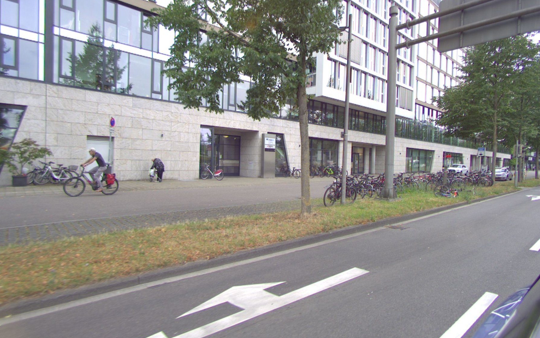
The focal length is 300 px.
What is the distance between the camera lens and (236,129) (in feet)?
78.6

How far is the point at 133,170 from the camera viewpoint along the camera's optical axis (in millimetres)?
17425

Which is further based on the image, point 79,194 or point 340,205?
point 79,194

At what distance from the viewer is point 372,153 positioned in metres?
40.8

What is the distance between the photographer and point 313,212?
8015 mm

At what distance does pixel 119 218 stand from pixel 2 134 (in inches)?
425

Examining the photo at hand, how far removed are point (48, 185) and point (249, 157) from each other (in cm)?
1411

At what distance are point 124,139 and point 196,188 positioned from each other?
5.62 metres

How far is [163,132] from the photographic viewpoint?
18568mm

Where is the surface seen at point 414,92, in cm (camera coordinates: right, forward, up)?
(1776, 3713, 909)

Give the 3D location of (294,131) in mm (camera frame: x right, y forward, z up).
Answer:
(2118, 26343, 3174)

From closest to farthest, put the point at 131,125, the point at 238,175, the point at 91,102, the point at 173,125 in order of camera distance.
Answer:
the point at 91,102
the point at 131,125
the point at 173,125
the point at 238,175

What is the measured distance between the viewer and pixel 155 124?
59.8 ft

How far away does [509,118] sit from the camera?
26.4 meters

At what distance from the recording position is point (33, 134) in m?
14.2

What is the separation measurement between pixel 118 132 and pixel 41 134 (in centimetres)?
357

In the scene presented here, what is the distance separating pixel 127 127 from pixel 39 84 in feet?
14.6

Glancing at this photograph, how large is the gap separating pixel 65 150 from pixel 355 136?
2674 cm

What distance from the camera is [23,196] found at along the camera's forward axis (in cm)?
1084

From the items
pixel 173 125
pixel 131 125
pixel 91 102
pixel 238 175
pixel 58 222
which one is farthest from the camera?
pixel 238 175

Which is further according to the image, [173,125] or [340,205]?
[173,125]

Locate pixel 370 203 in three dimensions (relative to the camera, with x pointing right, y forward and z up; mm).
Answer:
(3467, 10396, -1143)

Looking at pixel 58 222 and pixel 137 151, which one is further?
pixel 137 151
